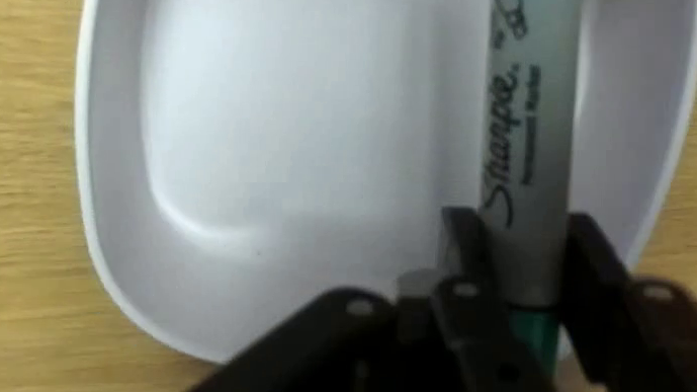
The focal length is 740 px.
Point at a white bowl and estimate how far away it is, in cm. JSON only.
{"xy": [284, 26], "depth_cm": 26.6}
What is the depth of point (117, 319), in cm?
29.6
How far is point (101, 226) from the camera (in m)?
0.225
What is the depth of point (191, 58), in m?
0.265
